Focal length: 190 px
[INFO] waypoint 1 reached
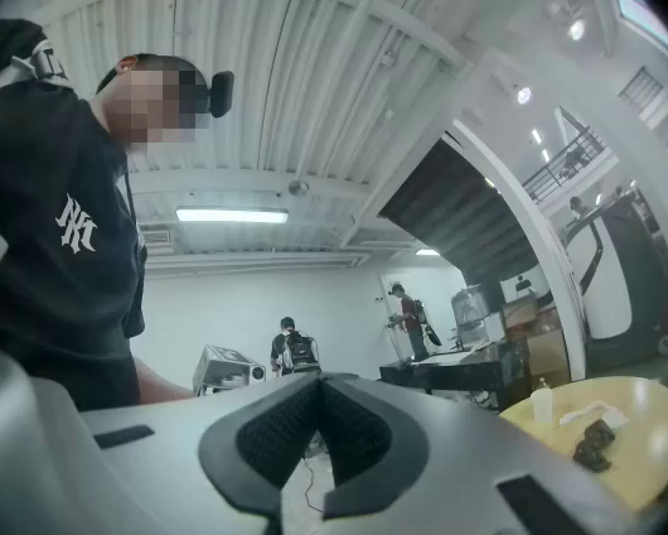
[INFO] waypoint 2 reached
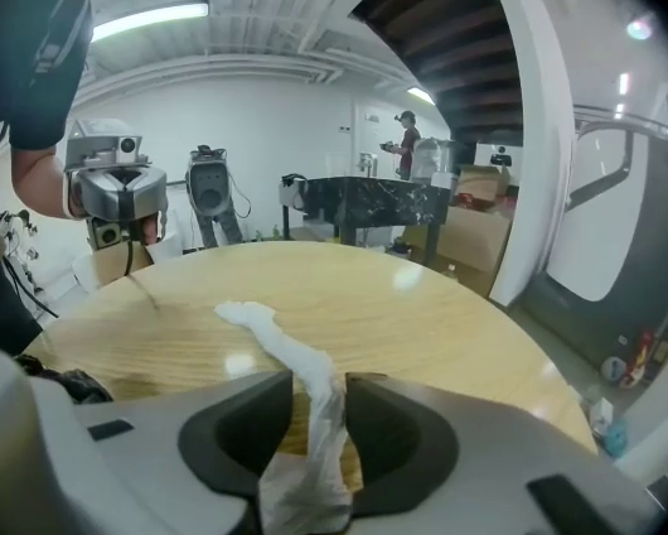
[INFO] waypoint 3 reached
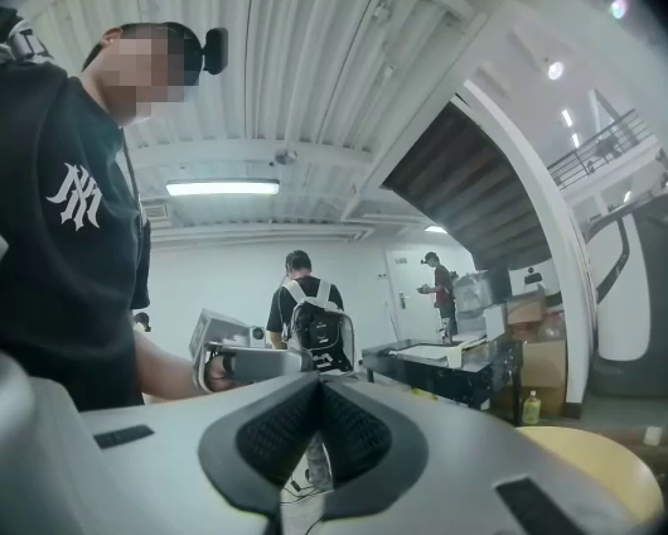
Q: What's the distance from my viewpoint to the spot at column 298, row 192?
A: About 7.8 feet.
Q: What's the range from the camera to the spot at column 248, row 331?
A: About 0.8 feet.
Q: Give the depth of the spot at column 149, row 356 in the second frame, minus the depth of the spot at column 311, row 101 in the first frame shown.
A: -3.9 feet.
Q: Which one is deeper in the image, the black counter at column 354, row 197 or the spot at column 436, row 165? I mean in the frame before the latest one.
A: The spot at column 436, row 165.
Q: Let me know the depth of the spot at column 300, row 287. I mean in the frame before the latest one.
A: About 0.7 feet.
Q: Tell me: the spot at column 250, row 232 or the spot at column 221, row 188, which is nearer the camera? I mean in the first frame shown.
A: The spot at column 221, row 188.
